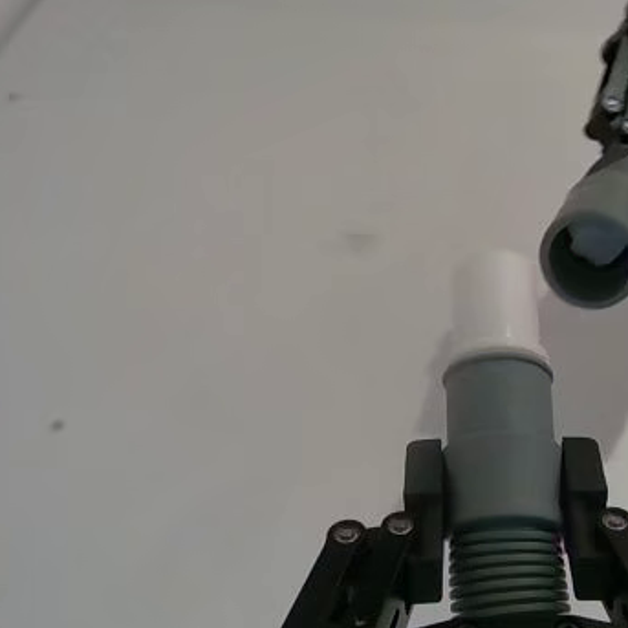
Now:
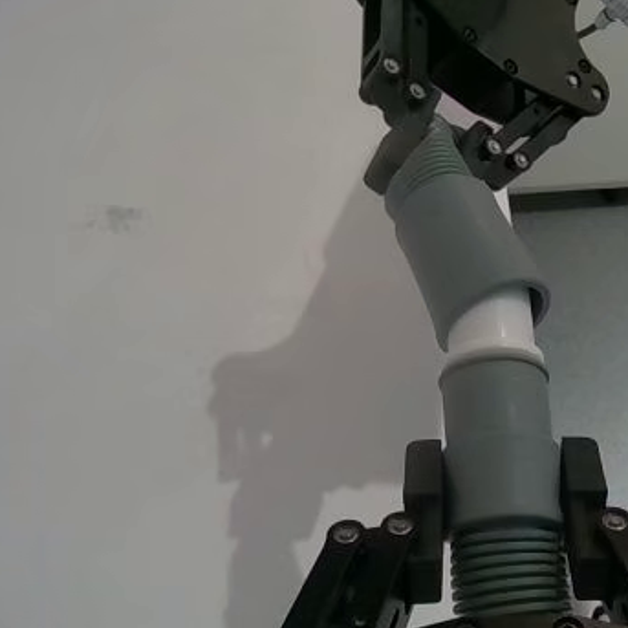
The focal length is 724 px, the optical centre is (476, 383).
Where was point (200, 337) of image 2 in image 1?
[424, 353]
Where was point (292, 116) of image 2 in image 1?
[518, 164]
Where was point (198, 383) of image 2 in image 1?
[419, 394]
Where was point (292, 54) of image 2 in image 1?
[522, 109]
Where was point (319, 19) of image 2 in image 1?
[549, 80]
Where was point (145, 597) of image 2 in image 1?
hidden
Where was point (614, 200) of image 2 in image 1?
out of view
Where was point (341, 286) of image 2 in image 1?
[554, 322]
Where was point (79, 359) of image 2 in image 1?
[321, 360]
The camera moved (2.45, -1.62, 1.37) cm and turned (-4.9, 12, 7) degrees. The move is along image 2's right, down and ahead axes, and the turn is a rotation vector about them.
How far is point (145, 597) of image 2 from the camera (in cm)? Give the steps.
Same point in image 1: hidden, so can't triangulate
Depth ~ 26.3 cm
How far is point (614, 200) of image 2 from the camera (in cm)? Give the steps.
Same point in image 1: out of view, so can't triangulate
Depth ~ 155.6 cm
